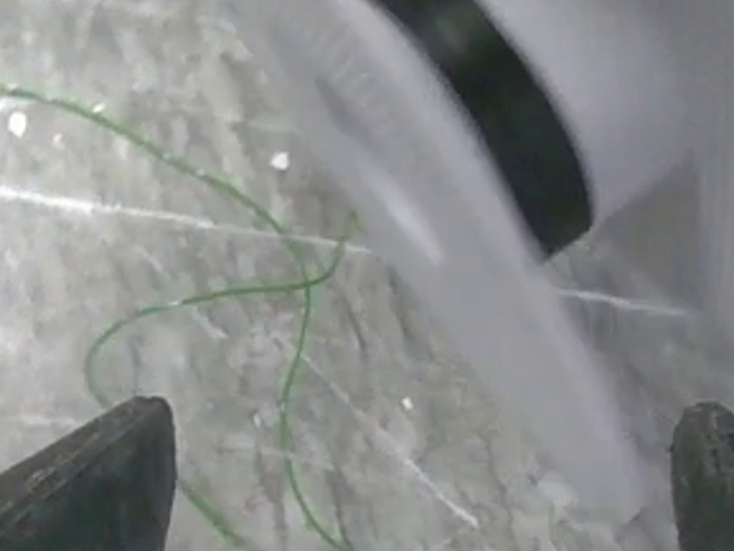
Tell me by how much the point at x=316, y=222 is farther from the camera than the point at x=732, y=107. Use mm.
178 mm
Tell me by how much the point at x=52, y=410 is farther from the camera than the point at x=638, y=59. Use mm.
152 mm
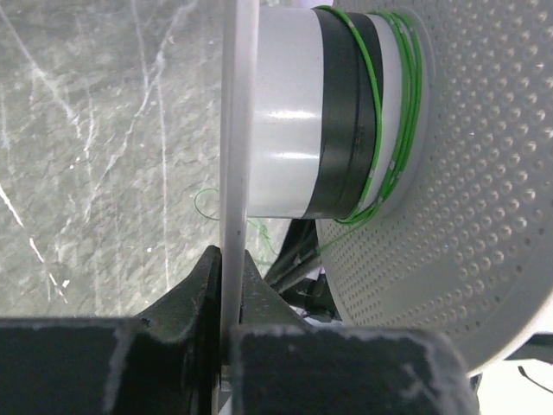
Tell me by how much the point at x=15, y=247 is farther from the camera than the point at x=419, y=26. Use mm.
199 mm
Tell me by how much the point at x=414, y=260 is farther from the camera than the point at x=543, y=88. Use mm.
39 mm
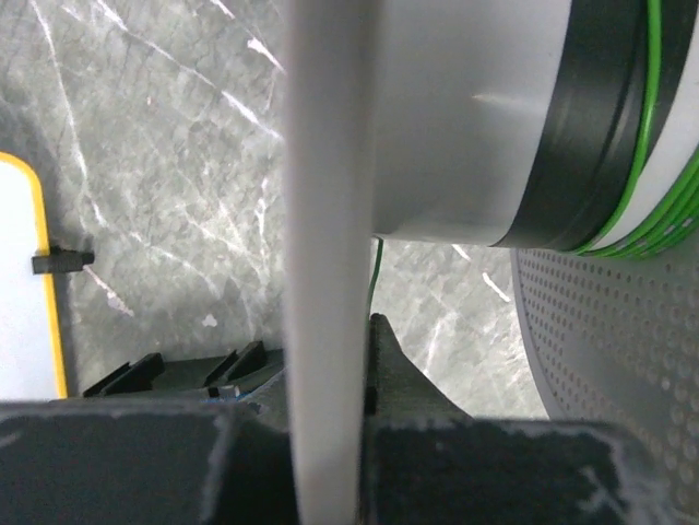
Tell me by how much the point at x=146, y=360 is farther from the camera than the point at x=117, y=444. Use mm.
344 mm
